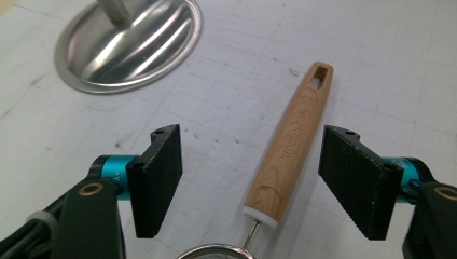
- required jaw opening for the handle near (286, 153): 1 inch
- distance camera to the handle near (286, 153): 5 inches
